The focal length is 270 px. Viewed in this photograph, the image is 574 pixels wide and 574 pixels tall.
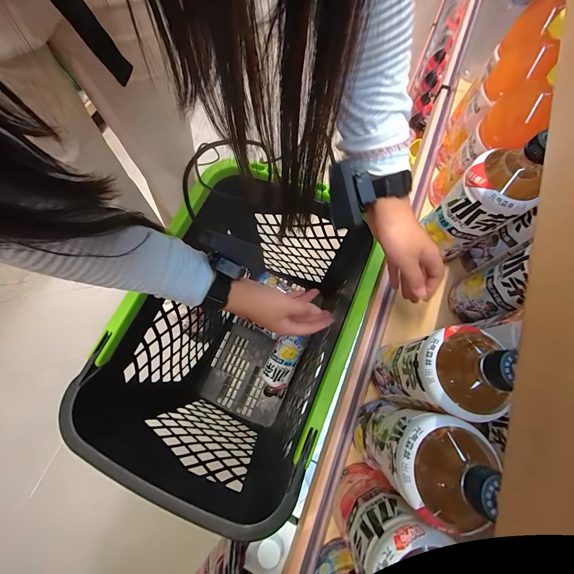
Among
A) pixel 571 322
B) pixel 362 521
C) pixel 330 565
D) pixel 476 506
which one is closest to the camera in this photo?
pixel 571 322

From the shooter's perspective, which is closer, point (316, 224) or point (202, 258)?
point (202, 258)

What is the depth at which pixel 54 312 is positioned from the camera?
1202mm

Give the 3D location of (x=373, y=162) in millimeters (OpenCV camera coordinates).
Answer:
(89, -129, 284)

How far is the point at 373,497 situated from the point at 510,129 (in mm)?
480

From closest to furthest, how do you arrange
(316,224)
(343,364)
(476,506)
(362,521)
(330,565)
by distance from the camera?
(476,506) < (362,521) < (330,565) < (343,364) < (316,224)

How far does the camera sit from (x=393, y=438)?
0.851 ft

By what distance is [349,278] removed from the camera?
65.3 cm

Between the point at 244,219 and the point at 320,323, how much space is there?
417 mm

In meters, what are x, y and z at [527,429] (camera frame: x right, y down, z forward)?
(0.085, 0.050, 0.096)

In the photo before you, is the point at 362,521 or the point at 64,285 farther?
the point at 64,285

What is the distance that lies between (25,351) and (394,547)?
1.45 m

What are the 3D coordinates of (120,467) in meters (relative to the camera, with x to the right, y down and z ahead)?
(-0.240, 0.260, 0.394)

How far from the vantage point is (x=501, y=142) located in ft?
1.21

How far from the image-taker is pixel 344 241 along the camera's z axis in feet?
2.06

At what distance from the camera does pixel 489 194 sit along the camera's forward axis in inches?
12.48

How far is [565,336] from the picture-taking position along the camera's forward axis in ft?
0.32

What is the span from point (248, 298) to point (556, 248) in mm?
263

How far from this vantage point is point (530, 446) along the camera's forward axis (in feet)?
0.31

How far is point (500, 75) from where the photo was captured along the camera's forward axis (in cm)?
40.6

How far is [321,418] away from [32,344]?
1.31m

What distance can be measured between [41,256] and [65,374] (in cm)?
127.8

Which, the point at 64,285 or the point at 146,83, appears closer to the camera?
the point at 146,83
